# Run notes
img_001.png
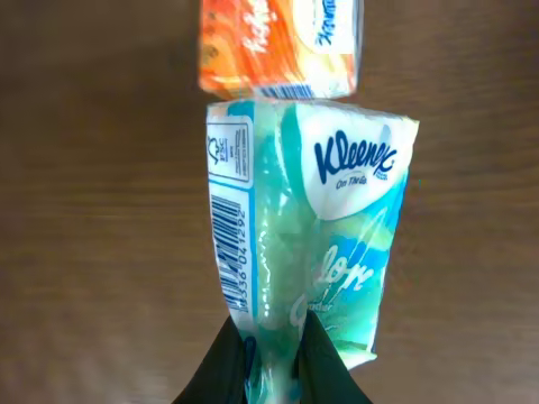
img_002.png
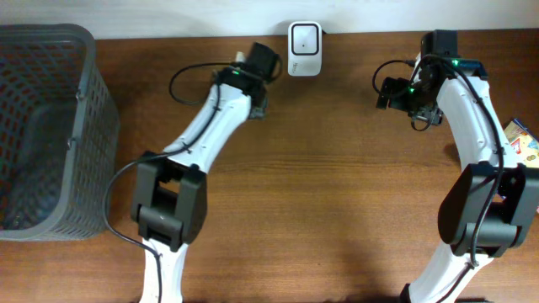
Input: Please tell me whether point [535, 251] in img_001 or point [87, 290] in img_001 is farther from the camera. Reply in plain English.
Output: Between point [87, 290] in img_001 and point [535, 251] in img_001, the one that lies farther from the camera is point [87, 290] in img_001.
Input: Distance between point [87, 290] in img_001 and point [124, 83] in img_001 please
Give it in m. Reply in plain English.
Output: The segment joining point [87, 290] in img_001 and point [124, 83] in img_001 has a length of 0.131 m.
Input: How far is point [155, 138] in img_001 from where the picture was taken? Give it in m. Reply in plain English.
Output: In camera coordinates, point [155, 138] in img_001 has a depth of 0.215 m.
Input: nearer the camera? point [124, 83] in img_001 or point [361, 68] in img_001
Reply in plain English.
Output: Comparing point [124, 83] in img_001 with point [361, 68] in img_001, the nearer to the camera is point [361, 68] in img_001.
